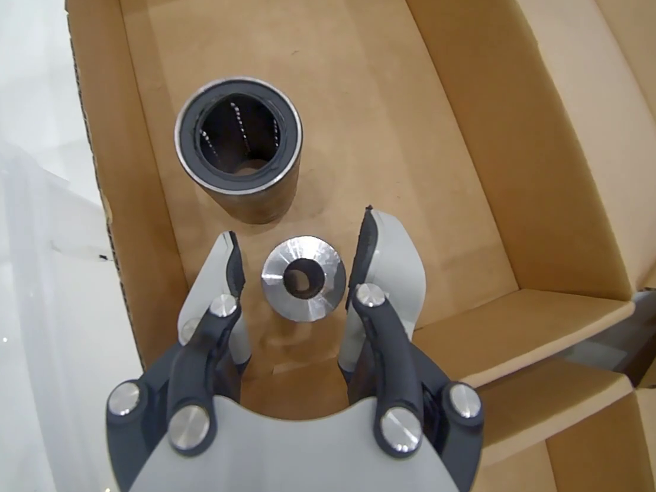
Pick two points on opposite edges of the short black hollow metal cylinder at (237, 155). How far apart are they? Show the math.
Real size ≈ 4.9 cm
Edge pixels: (204, 189), (290, 101)
Apparent size = √((290 − 204)² + (189 − 101)²) = 123 px
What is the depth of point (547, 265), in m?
0.153
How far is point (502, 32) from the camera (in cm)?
14.0
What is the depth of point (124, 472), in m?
0.056
